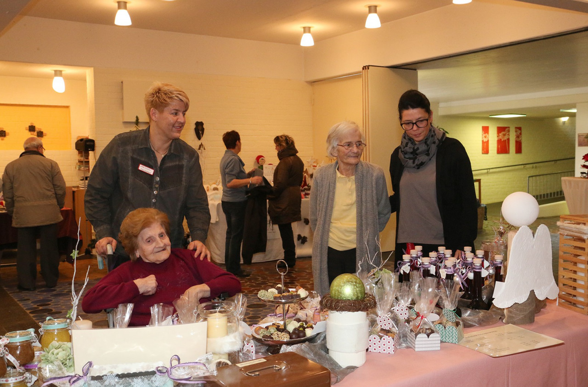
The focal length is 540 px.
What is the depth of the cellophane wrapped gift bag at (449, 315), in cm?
199.2
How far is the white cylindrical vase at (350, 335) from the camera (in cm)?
170.9
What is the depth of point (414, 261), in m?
2.318
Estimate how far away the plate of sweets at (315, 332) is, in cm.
185.5
